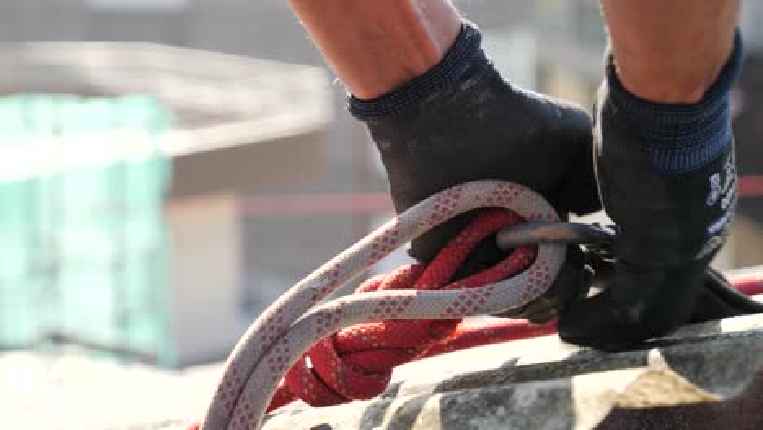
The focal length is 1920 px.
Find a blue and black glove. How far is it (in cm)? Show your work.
Pixel: (657, 209)
Opposite edges: (628, 342), (736, 39)
Size in pixels = √((736 − 628)² + (342 − 39)²) = 322 px
Actual size ≈ 16.0 cm
Depth = focal length × actual size / size in pixels = 1920 × 16.0 / 322 = 95.4 cm
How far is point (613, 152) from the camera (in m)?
0.95
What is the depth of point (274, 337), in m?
0.94
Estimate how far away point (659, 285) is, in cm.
96.8
